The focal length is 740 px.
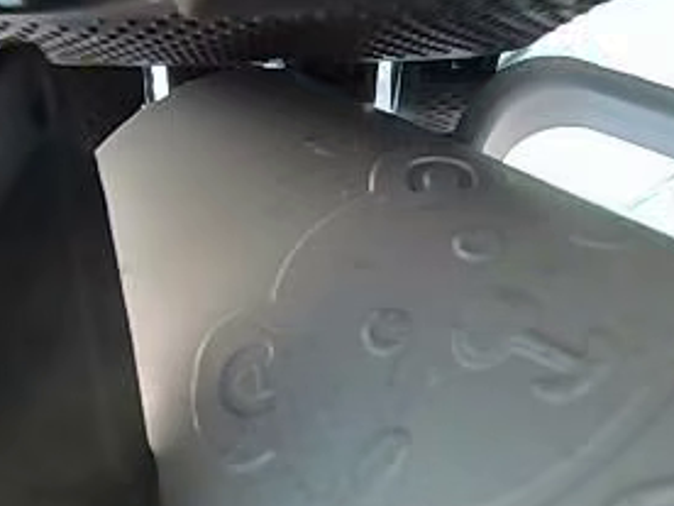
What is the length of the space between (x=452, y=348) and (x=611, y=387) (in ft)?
0.05

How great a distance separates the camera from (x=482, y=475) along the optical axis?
0.07 metres

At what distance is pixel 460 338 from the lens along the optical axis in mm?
75

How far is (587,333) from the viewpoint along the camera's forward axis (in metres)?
0.07

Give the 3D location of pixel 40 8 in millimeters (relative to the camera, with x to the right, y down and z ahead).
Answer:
(-30, -24, 72)

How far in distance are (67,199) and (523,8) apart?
0.156ft

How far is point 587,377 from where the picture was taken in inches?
2.75

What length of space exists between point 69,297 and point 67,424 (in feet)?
0.03

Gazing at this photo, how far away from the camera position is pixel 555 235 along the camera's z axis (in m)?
0.08

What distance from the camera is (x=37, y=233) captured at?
0.05m

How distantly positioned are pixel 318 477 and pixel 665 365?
3.4cm

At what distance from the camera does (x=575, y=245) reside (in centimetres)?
7.7

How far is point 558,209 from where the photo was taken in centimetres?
8.0

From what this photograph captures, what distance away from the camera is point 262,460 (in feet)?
0.24

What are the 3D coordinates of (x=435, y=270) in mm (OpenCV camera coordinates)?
(10, 2, 79)

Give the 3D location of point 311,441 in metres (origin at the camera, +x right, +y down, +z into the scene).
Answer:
(-0.003, 0.019, 0.073)
